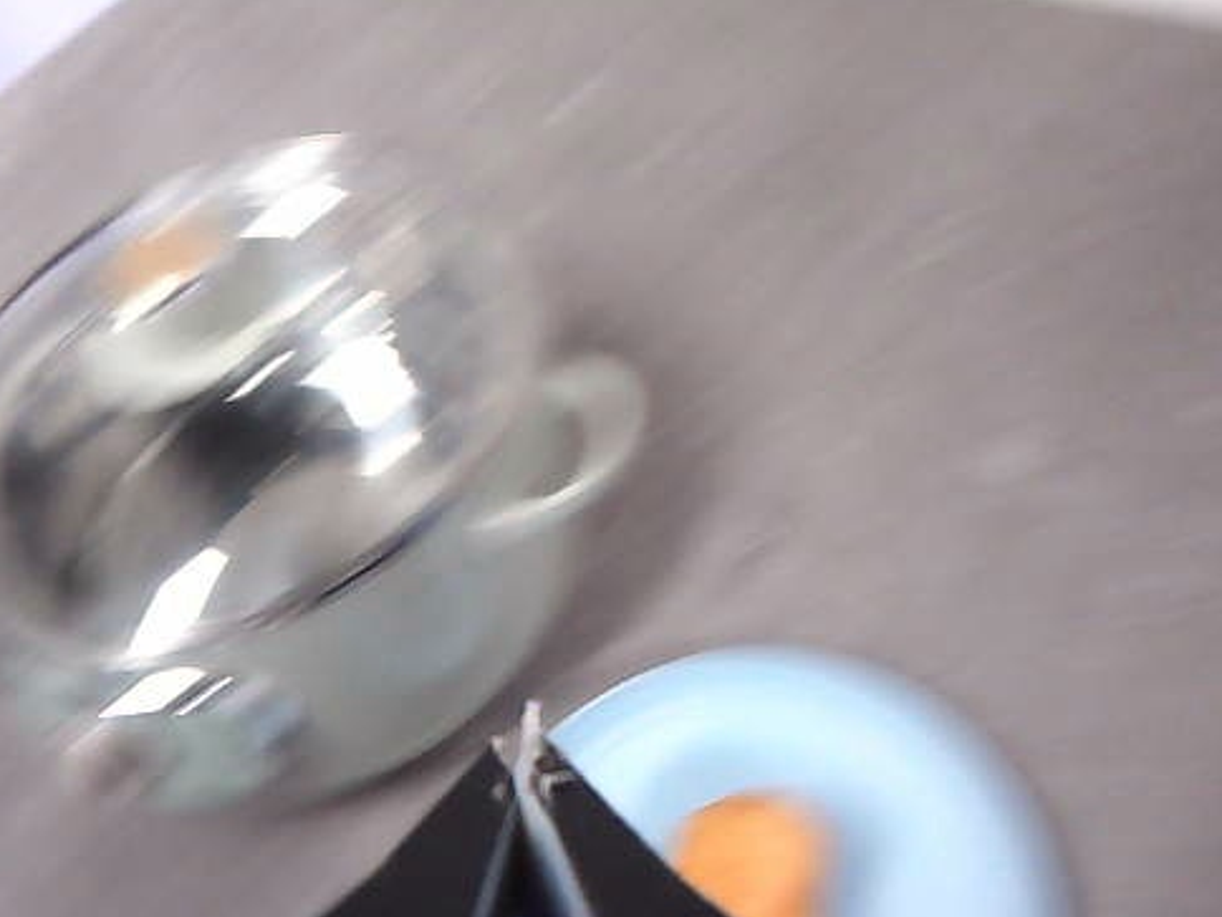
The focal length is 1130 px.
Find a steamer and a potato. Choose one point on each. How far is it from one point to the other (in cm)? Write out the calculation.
Steamer: at (266, 478), depth ~ 55.7 cm
Potato: at (756, 870), depth ~ 36.7 cm
Offset across the image ~ 24.4 cm
Depth offset = 55.7 - 36.7 = 19.0 cm
Total distance = sqrt(offset across the image**2 + depth offset**2) = sqrt(24.4**2 + 19.0**2) = 30.9 cm
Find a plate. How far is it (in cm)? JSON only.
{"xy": [955, 832], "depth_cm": 41.3}
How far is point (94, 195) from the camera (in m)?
0.755
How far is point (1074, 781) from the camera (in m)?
0.423
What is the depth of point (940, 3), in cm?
70.2
